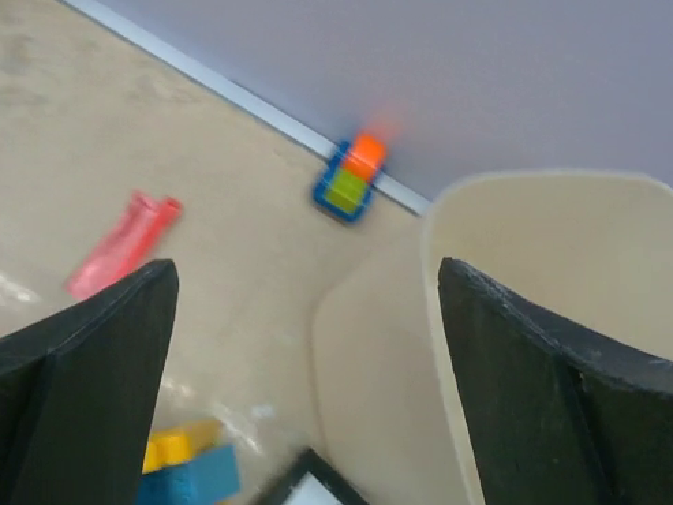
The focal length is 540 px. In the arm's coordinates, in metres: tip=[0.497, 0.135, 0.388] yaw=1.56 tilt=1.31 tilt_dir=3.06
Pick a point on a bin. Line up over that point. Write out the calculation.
Bin: at (606, 250)
Where the gripper would land: (211, 393)
Error right in the image ≈ 0.260 m
Error up in the image ≈ 0.084 m
Image right, in the arm's axes = (cos(yaw), sin(yaw)) = (cos(1.56), sin(1.56)) = (0.011, 1.000)
Image up, in the arm's axes = (-sin(yaw), cos(yaw)) = (-1.000, 0.011)
Move = error right · image right + error up · image up = 0.260 · (0.011, 1.000) + 0.084 · (-1.000, 0.011) = (-0.081, 0.261) m
New position = tip + move = (0.497, 0.135) + (-0.081, 0.261) = (0.416, 0.396) m
Distance to move = √((-0.081)² + 0.261²) = 0.273 m
Lined up already (within 0.02 m)? 0.273 ≥ 0.02, so no
